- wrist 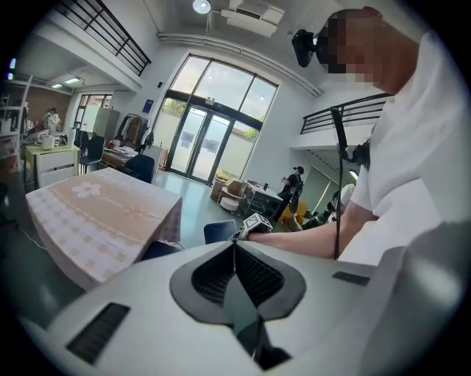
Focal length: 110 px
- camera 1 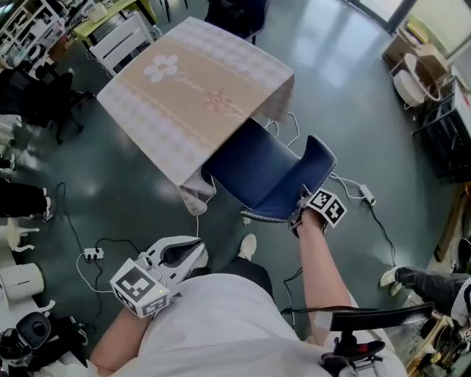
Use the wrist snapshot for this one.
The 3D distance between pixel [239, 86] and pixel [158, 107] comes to 2.87 m.
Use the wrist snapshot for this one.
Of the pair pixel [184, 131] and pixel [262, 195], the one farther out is pixel [184, 131].
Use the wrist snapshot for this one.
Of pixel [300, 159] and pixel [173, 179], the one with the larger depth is pixel [300, 159].
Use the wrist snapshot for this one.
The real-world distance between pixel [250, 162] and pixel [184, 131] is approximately 2.48 m.
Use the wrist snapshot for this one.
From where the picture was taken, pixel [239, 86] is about 3.10 m away.
